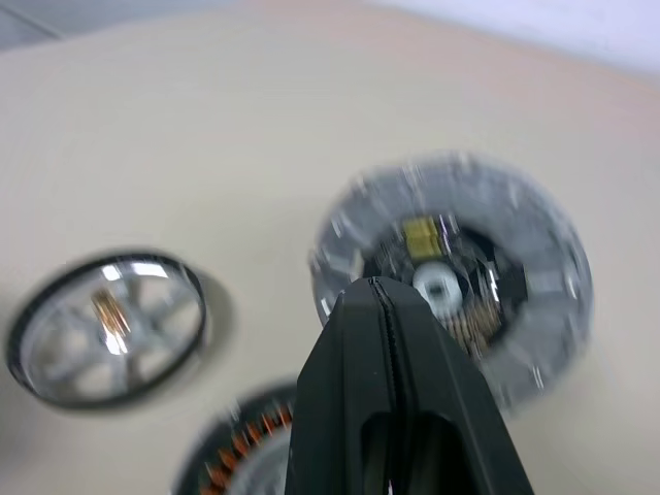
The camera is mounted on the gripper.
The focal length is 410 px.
Question: Tell me how far into the scene point column 71, row 288 sits, measured from the camera. Give it in centimeters. Round it.
Answer: Its depth is about 21 centimetres.

Question: How far is point column 177, row 370 located from point column 226, row 372, in centimeters? Round it.
Answer: About 2 centimetres apart.

Question: For the log: distance between point column 641, row 35 and point column 71, row 288, in centimeters? Round it.
Answer: They're about 62 centimetres apart.

